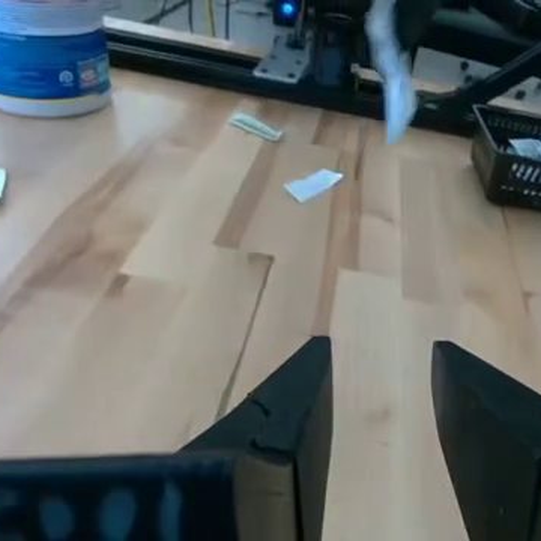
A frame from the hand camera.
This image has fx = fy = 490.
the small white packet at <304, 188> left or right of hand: Left.
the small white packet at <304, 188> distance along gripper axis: 12.1 inches.
